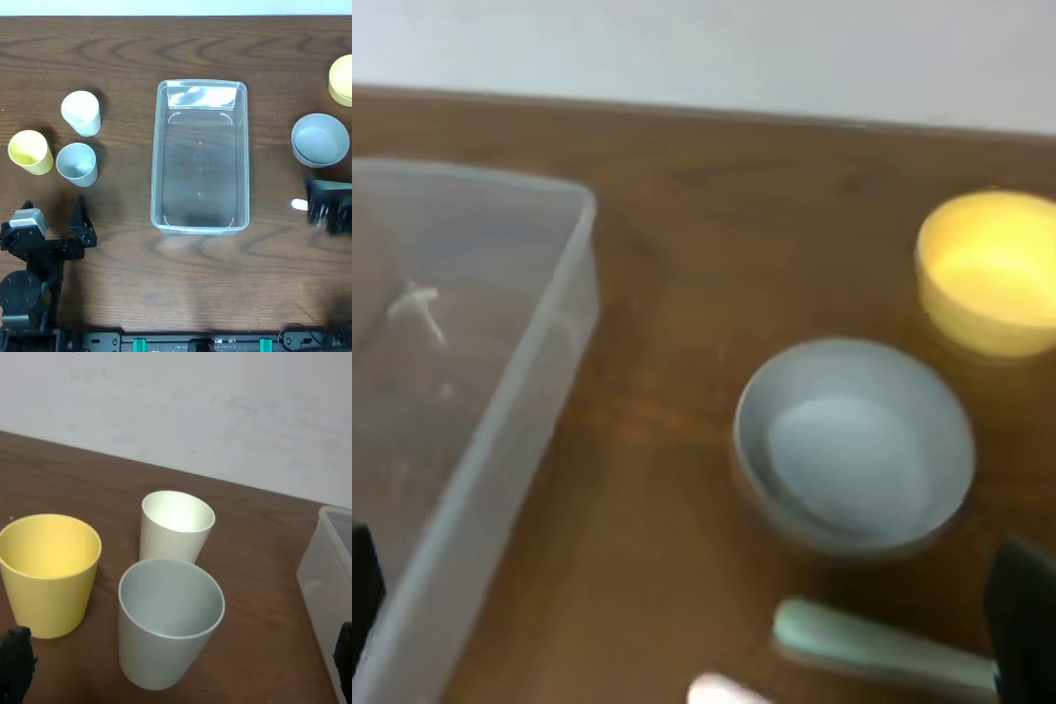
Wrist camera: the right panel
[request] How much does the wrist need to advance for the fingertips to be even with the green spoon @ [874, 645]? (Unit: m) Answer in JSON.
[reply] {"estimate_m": 0.146}
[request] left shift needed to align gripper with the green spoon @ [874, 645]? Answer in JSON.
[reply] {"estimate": false}
